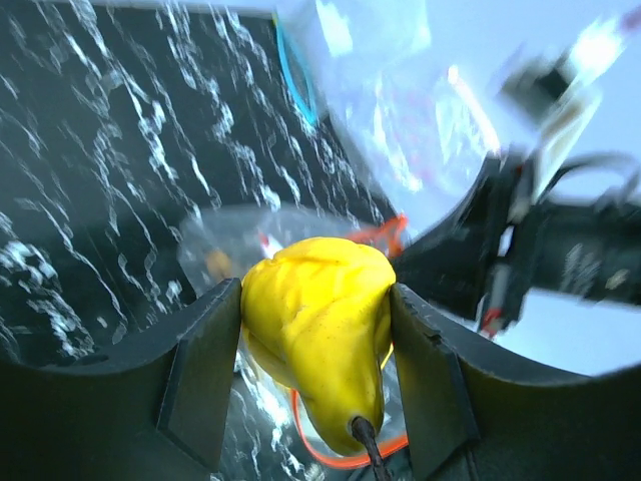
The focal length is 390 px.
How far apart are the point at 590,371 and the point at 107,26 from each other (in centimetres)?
95.7

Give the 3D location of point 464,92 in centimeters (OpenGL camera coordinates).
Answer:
(23.7, 25.3, -64.7)

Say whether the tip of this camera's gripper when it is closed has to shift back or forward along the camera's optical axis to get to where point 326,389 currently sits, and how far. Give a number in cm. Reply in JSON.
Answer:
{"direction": "back", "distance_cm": 3.4}

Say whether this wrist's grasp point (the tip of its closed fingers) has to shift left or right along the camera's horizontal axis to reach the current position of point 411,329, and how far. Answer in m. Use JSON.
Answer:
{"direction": "right", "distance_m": 0.027}

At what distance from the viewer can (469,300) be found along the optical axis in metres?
0.26

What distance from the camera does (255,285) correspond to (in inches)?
5.41

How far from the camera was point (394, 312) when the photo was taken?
0.13 meters

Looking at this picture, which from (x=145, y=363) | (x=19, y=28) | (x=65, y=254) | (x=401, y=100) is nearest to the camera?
(x=145, y=363)

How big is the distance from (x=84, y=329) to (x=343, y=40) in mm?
578

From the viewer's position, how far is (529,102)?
19.2cm

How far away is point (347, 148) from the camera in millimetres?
745

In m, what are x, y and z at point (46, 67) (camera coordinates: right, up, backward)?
(-0.325, 0.209, -0.456)

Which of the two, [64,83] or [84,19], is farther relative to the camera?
[84,19]

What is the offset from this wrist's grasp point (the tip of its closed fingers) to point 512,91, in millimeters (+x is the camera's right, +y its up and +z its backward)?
(99, 97, -48)

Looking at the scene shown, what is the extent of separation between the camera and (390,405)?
57.7 centimetres

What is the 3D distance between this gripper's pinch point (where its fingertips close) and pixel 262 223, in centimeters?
41.1

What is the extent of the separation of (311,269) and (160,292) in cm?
35.5

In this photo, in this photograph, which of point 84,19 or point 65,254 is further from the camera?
point 84,19

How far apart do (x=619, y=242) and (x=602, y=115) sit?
1.512 ft

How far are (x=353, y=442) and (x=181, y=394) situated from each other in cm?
5.7

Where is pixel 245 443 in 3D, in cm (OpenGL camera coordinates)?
(-8.5, -22.3, -43.4)

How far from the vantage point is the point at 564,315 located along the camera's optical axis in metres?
0.70

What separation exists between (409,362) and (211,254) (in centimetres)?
41.7

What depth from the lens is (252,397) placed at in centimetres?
45.8

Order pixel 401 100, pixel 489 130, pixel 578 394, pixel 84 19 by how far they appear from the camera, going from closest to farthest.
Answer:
1. pixel 578 394
2. pixel 84 19
3. pixel 489 130
4. pixel 401 100

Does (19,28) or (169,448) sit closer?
(169,448)

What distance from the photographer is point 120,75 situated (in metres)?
0.51
